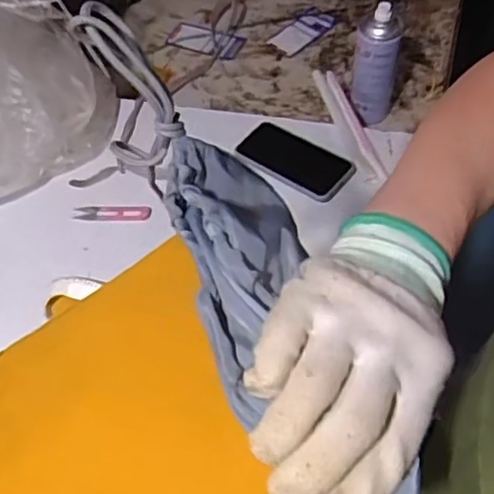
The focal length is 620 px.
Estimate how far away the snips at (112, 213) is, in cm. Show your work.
Edges: (72, 214), (151, 213)
Physical size parallel to the image plane ≈ 10.7 cm
Size in pixels = √((151 − 72)² + (214 − 213)²) = 79 px
Depth = focal length × physical size / size in pixels = 620 × 10.7 / 79 = 84.0 cm
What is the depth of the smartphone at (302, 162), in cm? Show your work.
Edges: (246, 136), (344, 185)
Physical size parallel to the image plane ≈ 15.0 cm
Size in pixels = √((344 − 246)² + (185 − 136)²) = 110 px
Depth = focal length × physical size / size in pixels = 620 × 15.0 / 110 = 84.5 cm
